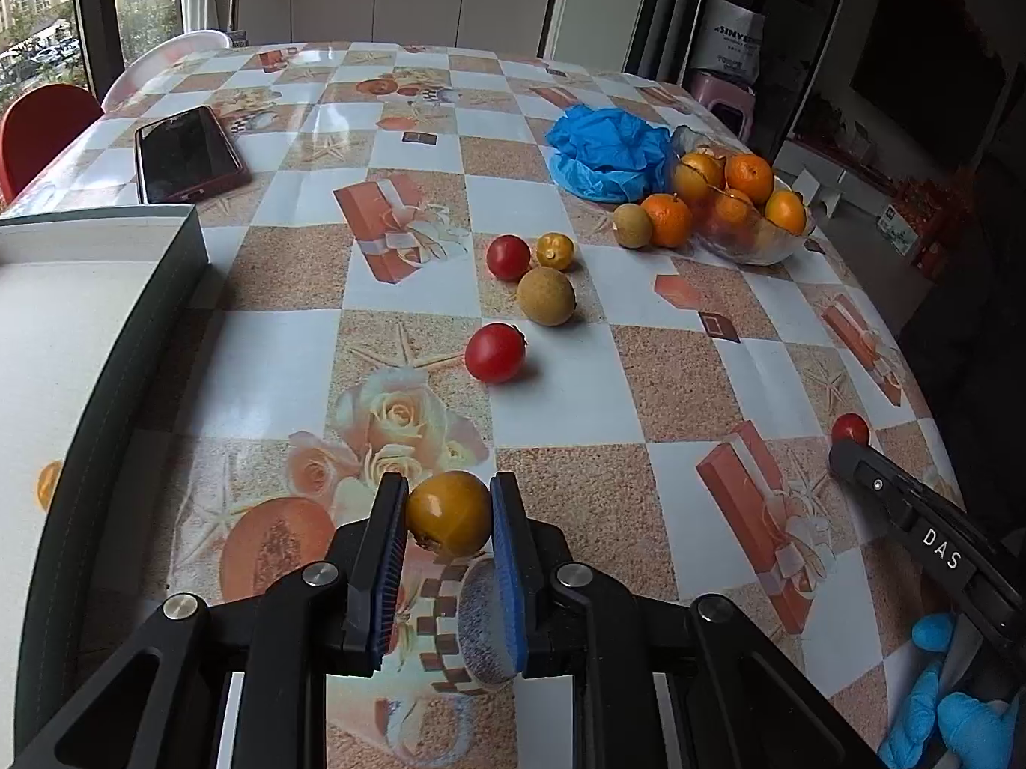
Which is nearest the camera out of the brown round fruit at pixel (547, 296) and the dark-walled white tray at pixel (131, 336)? dark-walled white tray
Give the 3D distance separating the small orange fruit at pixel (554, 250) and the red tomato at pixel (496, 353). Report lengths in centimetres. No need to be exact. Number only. 8
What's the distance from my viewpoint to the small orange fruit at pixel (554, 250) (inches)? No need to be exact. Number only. 9
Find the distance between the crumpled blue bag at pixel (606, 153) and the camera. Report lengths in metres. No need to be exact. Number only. 0.29
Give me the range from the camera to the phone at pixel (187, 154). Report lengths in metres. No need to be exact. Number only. 0.27
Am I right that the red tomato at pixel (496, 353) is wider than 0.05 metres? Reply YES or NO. NO
